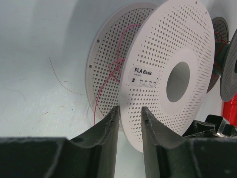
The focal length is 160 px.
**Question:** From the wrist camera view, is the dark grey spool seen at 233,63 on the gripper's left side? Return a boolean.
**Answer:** false

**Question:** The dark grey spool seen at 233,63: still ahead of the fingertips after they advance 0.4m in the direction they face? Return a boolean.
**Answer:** false

